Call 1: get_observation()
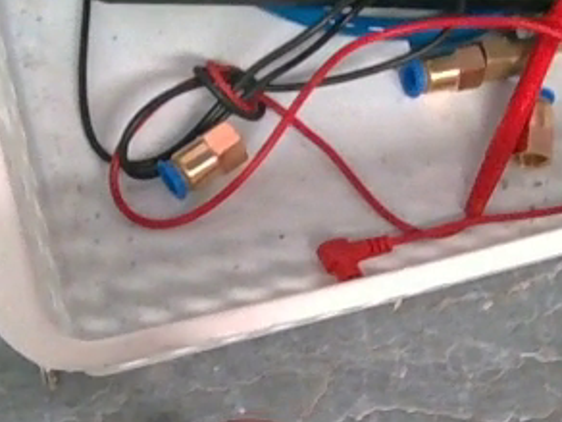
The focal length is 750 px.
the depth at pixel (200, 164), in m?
0.252
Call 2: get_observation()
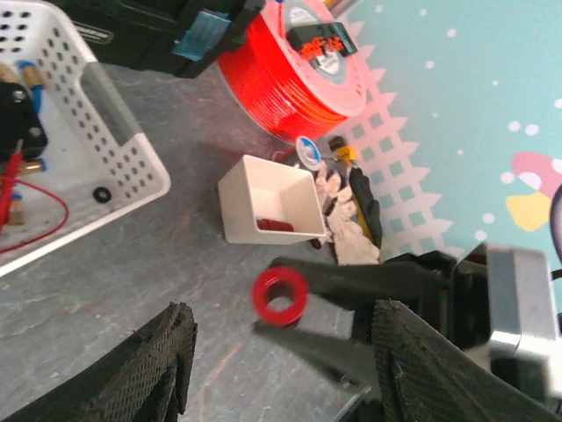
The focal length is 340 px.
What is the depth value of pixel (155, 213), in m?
0.423
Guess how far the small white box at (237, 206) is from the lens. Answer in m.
0.468
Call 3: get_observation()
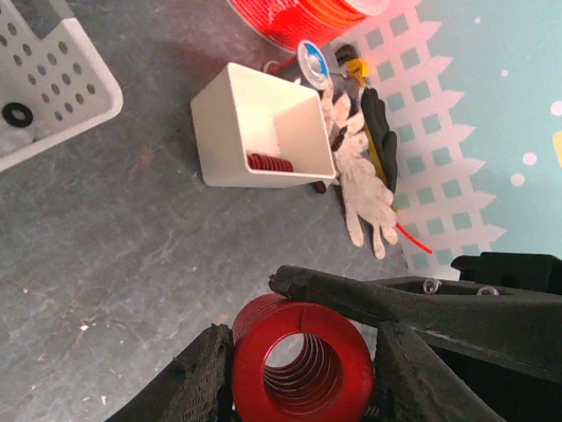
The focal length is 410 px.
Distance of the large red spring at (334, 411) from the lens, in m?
0.088
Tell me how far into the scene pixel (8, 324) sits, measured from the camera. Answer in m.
0.289
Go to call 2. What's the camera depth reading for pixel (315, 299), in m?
0.590
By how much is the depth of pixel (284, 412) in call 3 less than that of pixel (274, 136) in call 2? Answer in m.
0.565
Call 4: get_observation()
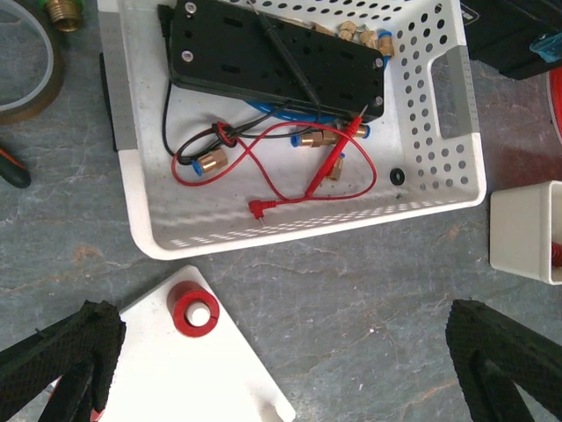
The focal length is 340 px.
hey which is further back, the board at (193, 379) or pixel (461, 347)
board at (193, 379)
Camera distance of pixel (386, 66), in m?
0.380
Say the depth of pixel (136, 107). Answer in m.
0.272
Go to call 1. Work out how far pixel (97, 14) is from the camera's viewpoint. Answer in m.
0.275
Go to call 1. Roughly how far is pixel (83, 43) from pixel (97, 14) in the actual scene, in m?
0.014
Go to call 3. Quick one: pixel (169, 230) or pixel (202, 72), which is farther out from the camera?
pixel (202, 72)
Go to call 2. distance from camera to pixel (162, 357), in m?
0.074
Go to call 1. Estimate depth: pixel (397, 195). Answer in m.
0.271
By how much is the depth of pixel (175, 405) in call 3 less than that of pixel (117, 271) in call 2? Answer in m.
0.299
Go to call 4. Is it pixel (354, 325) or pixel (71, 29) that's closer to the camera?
pixel (71, 29)
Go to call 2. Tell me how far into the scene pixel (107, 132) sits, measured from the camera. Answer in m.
0.358
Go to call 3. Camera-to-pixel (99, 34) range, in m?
0.395
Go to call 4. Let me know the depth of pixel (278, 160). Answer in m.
0.321
